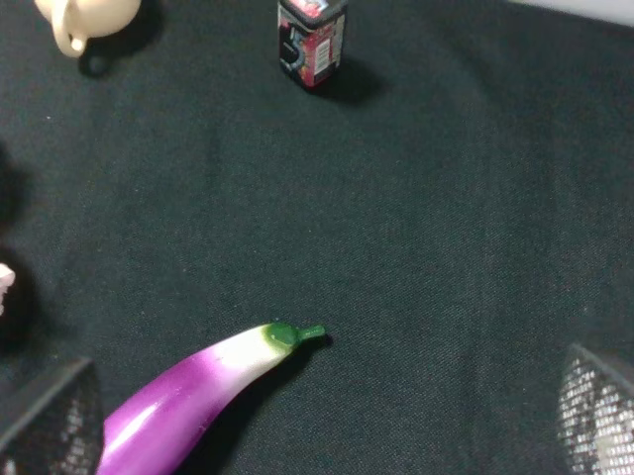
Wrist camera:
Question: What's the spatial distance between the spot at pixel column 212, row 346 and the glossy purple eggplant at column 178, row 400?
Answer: 4.0 cm.

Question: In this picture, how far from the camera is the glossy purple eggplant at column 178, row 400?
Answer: 35.5 cm.

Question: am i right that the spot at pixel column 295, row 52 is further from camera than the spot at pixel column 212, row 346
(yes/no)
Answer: Yes.

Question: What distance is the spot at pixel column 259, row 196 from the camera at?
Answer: 46.6 cm.

